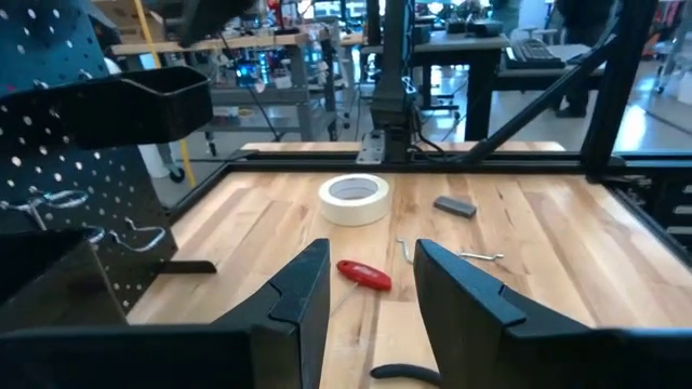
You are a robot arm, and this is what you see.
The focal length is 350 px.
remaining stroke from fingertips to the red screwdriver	11 inches
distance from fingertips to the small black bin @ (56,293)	8 inches
